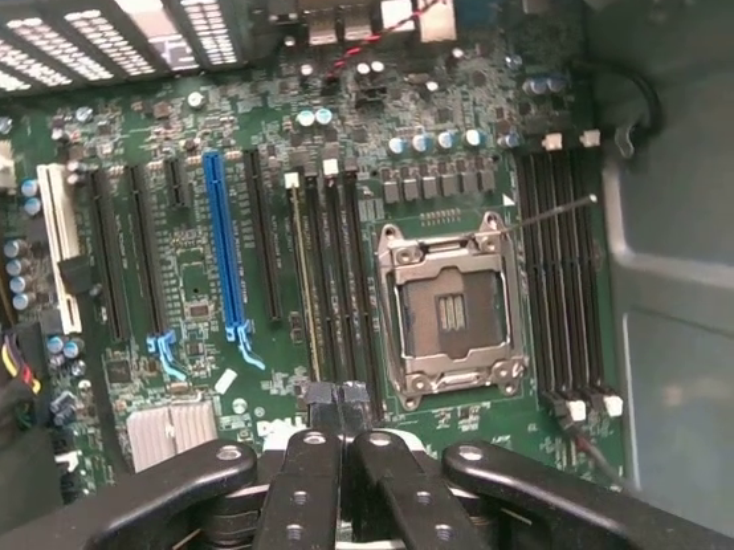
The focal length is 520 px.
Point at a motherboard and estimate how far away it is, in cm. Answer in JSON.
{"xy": [285, 224], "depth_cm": 28.0}
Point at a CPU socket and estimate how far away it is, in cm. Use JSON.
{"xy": [449, 288], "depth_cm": 28.3}
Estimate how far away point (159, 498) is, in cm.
8.5
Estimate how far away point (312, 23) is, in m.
0.259
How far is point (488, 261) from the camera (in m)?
0.281
